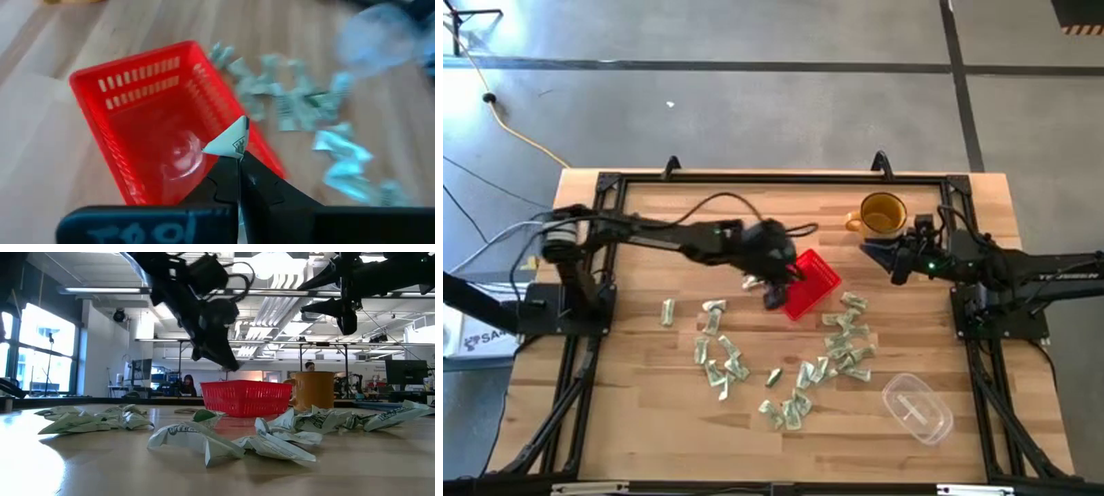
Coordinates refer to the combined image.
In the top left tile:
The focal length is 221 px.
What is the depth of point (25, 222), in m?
0.16
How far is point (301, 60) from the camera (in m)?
0.33
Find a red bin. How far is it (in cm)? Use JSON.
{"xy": [136, 96], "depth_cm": 21.3}
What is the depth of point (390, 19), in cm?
40.7
